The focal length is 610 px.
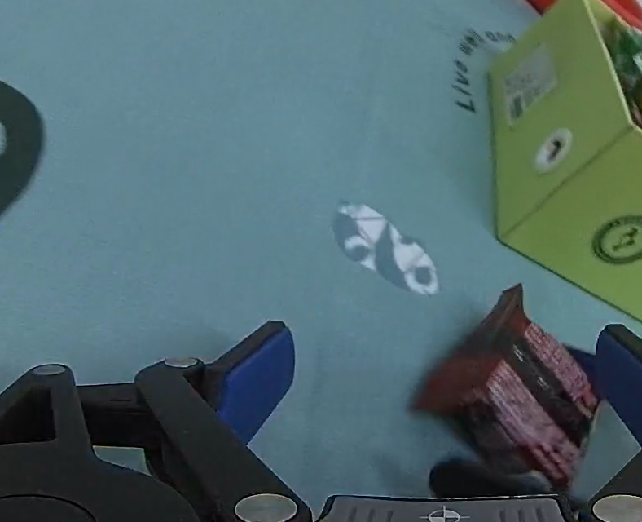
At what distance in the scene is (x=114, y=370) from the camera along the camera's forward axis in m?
0.165

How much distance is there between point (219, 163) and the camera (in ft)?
0.739

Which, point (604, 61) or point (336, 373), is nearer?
point (336, 373)

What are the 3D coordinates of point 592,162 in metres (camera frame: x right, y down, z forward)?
(0.117, -0.042, 0.243)

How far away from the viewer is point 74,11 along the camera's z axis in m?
0.222

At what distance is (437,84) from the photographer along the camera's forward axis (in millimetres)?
345

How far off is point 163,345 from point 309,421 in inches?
1.99

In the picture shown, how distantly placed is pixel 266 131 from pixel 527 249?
0.140 metres

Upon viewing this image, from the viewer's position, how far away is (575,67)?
285 millimetres

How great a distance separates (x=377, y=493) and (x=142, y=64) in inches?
7.07

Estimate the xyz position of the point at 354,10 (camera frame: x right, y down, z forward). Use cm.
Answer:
(1.6, -14.7, 33.9)

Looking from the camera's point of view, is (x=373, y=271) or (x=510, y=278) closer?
(x=373, y=271)

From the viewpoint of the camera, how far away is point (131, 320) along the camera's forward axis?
0.576 ft

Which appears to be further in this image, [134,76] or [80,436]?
[134,76]

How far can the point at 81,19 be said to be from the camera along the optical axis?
22.2 cm

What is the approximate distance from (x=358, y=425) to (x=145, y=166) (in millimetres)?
113

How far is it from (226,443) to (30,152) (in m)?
0.144

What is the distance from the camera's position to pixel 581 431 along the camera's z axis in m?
0.209

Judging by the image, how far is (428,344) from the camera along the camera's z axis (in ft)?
0.758

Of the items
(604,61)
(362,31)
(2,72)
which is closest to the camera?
(2,72)

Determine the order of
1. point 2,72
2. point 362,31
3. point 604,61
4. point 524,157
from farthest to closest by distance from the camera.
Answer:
point 362,31 → point 524,157 → point 604,61 → point 2,72

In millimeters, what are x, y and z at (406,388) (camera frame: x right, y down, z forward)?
(29, 46, 214)

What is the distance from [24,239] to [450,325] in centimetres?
16.4
